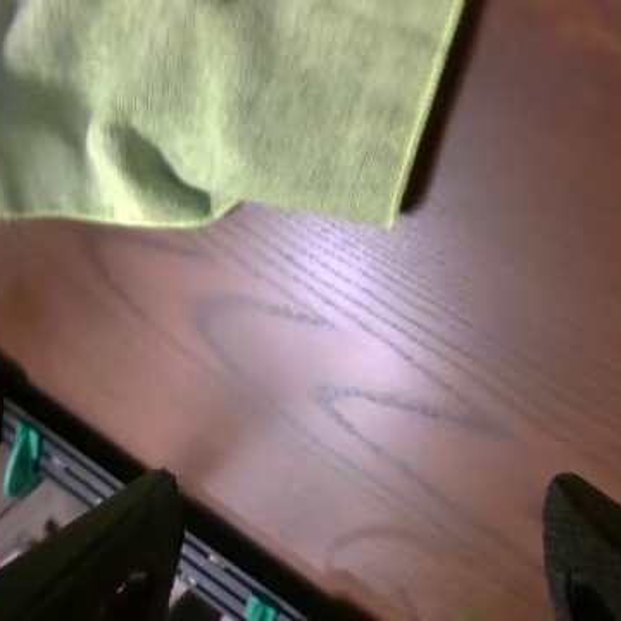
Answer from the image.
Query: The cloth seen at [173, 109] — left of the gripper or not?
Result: Yes
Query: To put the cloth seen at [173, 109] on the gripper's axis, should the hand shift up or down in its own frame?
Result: Up
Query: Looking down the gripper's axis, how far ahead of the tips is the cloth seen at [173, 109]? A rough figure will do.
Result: 23cm
